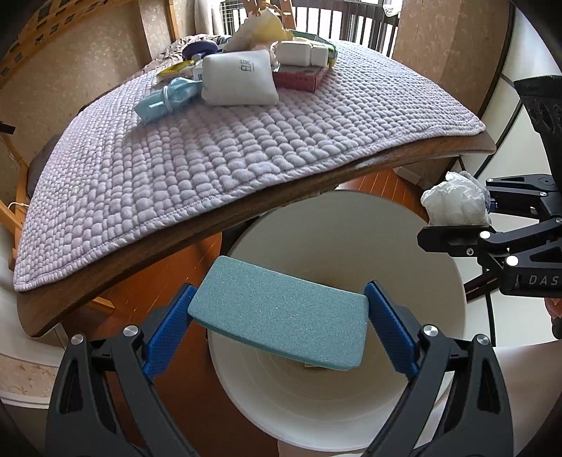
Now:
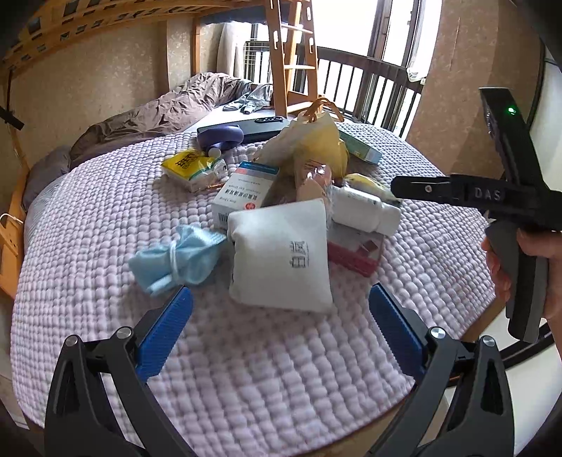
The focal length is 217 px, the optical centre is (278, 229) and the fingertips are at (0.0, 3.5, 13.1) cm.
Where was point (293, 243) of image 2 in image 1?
[241, 60]
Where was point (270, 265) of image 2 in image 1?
[227, 71]
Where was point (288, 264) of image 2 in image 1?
[239, 69]
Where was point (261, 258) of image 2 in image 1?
[220, 70]
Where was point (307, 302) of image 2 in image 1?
[257, 94]
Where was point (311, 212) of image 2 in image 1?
[255, 53]
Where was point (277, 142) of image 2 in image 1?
[237, 35]
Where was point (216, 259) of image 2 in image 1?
[195, 92]
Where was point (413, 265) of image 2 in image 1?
[358, 92]
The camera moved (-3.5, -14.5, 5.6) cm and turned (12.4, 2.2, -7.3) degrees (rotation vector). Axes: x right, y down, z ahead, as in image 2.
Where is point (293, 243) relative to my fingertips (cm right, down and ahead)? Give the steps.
In image 1: (241, 60)
Lens distortion: too large to triangulate
Estimated depth ≈ 14.7 cm
Right of the camera = (x − centre x) × depth / focal length = (293 − 278) × 14.7 / 217 = 1.0 cm
Down from the camera = (y − centre y) × depth / focal length = (243 − 229) × 14.7 / 217 = 0.9 cm
Offset = (right, down, depth) − fingertips = (1.0, 0.9, 14.7) − (0.0, 3.5, 13.1) = (1.0, -2.6, 1.6) cm
If I closed now, would that point be between the fingertips? no
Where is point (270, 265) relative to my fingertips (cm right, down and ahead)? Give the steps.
In image 1: (227, 71)
Lens distortion: too large to triangulate
Estimated depth ≈ 14.2 cm
Right of the camera = (x − centre x) × depth / focal length = (270 − 278) × 14.2 / 217 = -0.5 cm
Down from the camera = (y − centre y) × depth / focal length = (265 − 229) × 14.2 / 217 = 2.4 cm
Offset = (right, down, depth) − fingertips = (-0.5, 2.4, 14.2) − (0.0, 3.5, 13.1) = (-0.5, -1.1, 1.1) cm
If I closed now, would that point be between the fingertips? maybe
